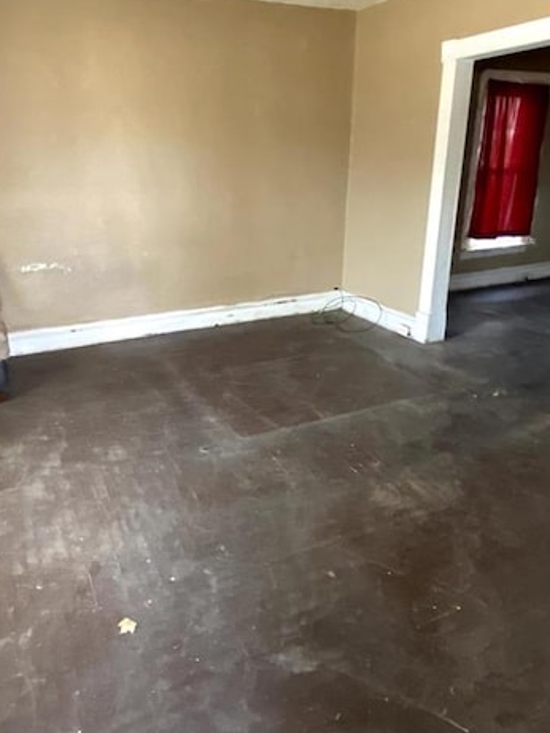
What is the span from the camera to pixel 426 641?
1.82 m

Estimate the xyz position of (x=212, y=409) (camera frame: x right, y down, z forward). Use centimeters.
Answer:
(-35, 22, 320)

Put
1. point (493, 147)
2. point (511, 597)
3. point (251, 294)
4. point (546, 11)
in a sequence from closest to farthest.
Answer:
point (511, 597) < point (546, 11) < point (251, 294) < point (493, 147)

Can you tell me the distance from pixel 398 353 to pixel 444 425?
40.4 inches

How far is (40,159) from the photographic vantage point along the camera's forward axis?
11.9 ft

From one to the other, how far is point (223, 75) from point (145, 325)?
1.88 metres

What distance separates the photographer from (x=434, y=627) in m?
1.87

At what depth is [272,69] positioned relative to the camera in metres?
4.16

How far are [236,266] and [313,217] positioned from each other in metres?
0.77

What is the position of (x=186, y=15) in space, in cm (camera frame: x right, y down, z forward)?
(-60, -238, 378)

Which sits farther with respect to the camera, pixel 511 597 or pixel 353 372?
pixel 353 372

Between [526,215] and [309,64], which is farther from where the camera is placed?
[526,215]

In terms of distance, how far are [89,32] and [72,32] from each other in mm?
109

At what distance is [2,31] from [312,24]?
216cm

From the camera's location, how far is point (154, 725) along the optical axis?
155 cm

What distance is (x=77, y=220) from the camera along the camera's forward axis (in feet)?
12.6

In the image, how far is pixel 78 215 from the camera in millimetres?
3837

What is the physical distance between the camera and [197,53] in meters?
3.89

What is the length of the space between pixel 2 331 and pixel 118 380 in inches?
28.3

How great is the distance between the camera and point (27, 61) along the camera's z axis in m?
3.42

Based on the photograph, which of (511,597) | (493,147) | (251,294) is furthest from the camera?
(493,147)

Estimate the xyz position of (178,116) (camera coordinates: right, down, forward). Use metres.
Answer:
(-0.68, -1.76, 3.95)

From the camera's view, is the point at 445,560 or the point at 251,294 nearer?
the point at 445,560
